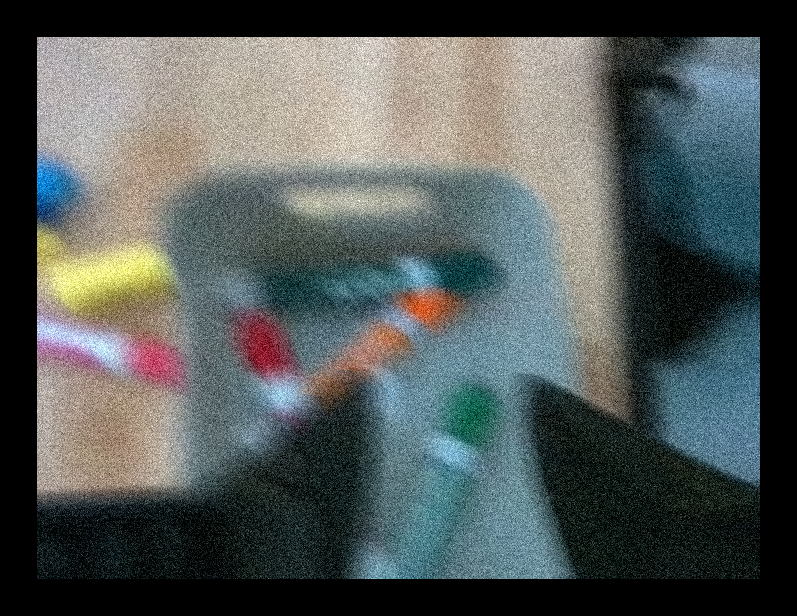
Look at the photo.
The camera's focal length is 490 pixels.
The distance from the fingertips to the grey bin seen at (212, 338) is 14.0 cm.
